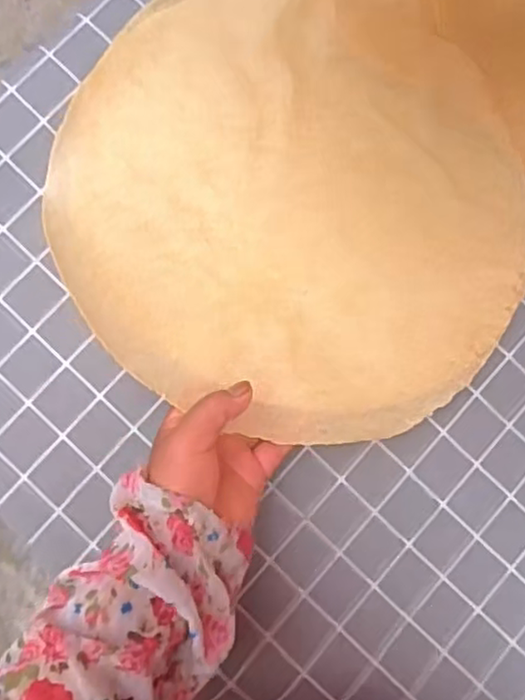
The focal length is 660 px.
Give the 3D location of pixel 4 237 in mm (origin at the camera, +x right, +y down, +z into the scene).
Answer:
(-192, -85, 499)

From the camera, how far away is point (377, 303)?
1.642 ft

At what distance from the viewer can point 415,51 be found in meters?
0.500

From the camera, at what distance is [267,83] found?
51.0cm

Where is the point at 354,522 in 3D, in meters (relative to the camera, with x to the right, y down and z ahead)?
(0.068, 0.127, 0.493)

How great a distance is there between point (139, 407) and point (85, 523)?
9.0cm

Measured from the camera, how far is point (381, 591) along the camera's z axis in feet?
1.604

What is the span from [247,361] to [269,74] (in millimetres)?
228

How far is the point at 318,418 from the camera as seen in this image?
0.460m

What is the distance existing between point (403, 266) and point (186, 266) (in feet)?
0.543

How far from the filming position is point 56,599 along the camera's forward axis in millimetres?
387

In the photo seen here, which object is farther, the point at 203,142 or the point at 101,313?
the point at 203,142

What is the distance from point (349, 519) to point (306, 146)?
285 mm

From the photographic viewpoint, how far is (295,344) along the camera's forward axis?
0.481m

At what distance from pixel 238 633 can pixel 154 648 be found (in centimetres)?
13.5

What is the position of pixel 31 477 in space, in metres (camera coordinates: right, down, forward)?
(-0.166, 0.091, 0.489)

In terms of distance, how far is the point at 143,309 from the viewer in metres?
0.465

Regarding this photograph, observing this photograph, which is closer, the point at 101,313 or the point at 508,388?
the point at 101,313

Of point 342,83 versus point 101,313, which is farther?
point 342,83

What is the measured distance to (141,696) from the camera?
1.172 feet

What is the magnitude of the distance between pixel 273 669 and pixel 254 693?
0.069ft
